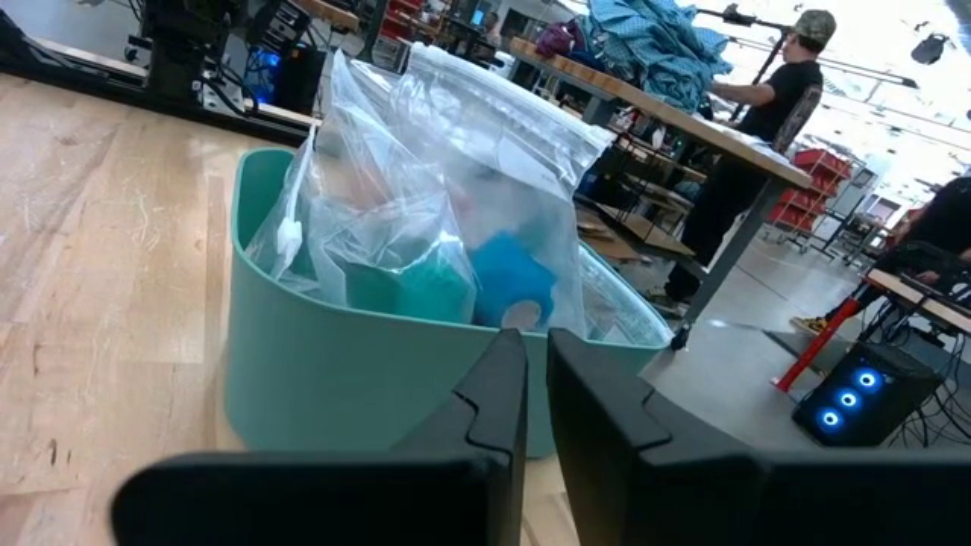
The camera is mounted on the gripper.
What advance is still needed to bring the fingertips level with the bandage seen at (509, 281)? About 195 mm
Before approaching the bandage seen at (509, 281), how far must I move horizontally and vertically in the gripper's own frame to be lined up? Right by 6 mm and down by 61 mm
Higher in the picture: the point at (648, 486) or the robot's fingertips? The robot's fingertips
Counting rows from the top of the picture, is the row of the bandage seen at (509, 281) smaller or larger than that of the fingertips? Smaller
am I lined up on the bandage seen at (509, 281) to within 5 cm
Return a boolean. False
